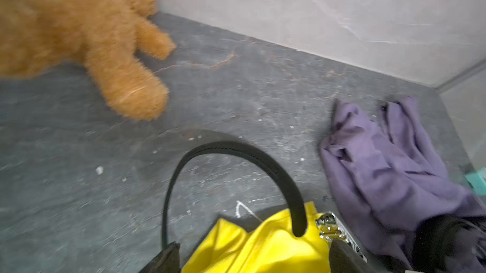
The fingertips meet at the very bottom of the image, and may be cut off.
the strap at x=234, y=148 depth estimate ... 32.7cm
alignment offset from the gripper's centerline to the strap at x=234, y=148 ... left: 4.0cm / down: 5.3cm
